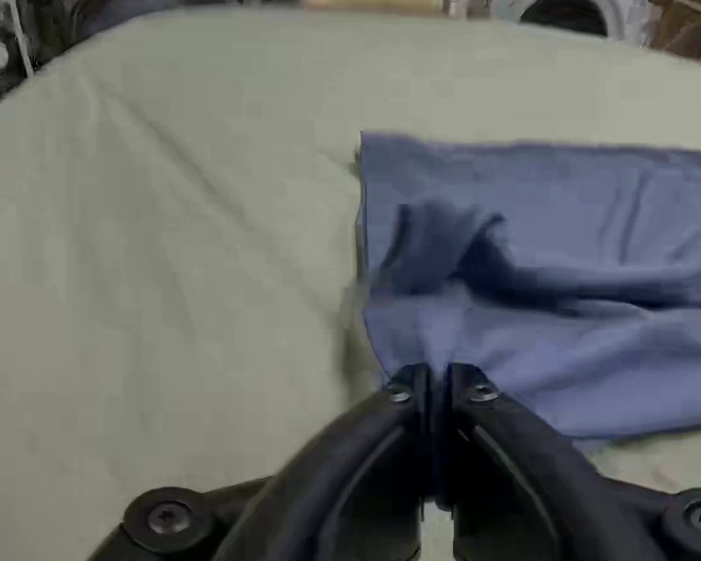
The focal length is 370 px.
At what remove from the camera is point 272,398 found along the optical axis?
0.193 metres

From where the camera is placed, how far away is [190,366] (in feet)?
0.666

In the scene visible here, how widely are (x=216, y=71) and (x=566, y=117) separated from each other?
488 millimetres

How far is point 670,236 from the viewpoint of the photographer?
19.9cm

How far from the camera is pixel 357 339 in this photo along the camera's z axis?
211 millimetres

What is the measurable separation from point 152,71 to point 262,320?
502 millimetres

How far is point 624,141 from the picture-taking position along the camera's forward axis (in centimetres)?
33.2

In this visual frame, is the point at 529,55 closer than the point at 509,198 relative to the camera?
No

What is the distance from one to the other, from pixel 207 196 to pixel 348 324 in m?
0.163

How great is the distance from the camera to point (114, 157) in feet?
1.083

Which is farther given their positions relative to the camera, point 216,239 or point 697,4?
point 697,4

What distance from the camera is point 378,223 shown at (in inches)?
9.78

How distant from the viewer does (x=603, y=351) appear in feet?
0.483

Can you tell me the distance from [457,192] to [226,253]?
0.170 m

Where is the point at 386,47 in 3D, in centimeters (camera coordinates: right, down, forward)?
(4.5, -37.5, 51.8)

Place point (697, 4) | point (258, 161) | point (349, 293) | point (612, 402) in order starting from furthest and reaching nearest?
1. point (697, 4)
2. point (258, 161)
3. point (349, 293)
4. point (612, 402)

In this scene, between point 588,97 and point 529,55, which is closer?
point 588,97

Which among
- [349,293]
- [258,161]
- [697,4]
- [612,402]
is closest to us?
[612,402]

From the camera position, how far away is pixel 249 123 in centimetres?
35.8

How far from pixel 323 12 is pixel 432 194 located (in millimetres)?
736

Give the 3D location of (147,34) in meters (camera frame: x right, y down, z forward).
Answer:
(-0.507, -0.521, 0.658)

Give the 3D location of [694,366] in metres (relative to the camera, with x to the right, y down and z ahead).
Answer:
(0.181, 0.060, 0.141)

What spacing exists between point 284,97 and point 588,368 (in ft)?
1.328
